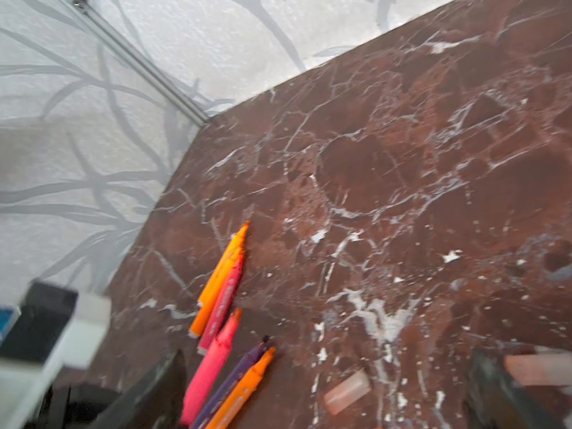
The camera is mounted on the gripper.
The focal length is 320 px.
<question>If the gripper slid straight sideways into the purple pen near 252,357, which side of the purple pen near 252,357, as the camera sees it, would not take the hit, left or right?
A) right B) left</question>
<answer>B) left</answer>
<question>During a left-to-right gripper sweep in the camera's view, is the purple pen near 252,357 reached after or before the gripper's present spot?
A) before B) after</question>
<answer>A) before</answer>
<question>In the camera image, with column numbers increasing rightward, does the marble near 519,182 have a smaller or larger column number than the gripper?
A) larger B) smaller</question>
<answer>A) larger</answer>
